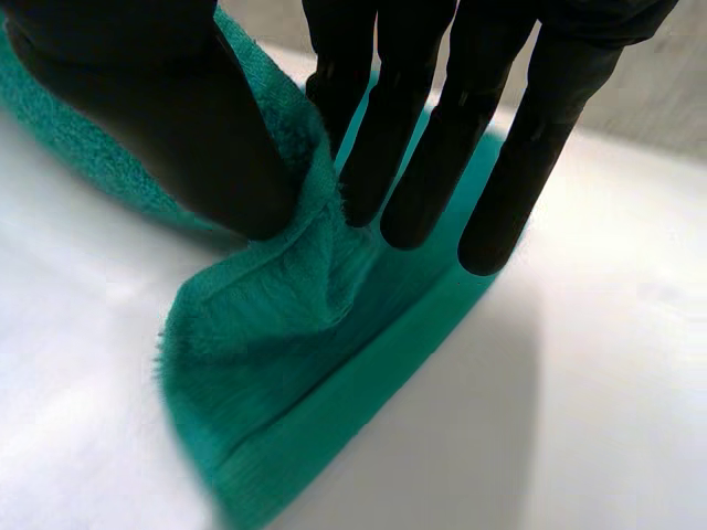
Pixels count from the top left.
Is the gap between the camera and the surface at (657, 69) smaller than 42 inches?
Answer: Yes.
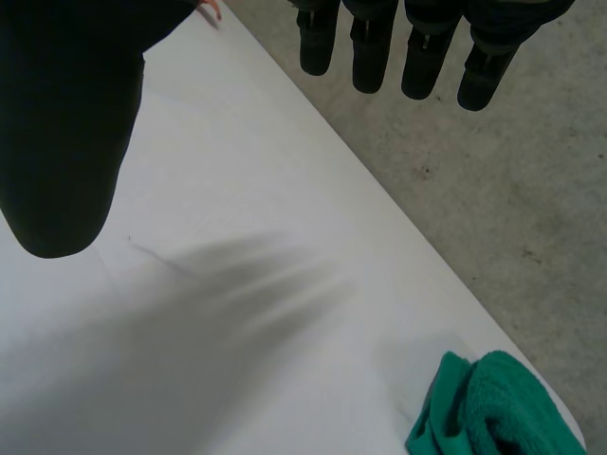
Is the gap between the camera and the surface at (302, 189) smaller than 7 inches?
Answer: No.
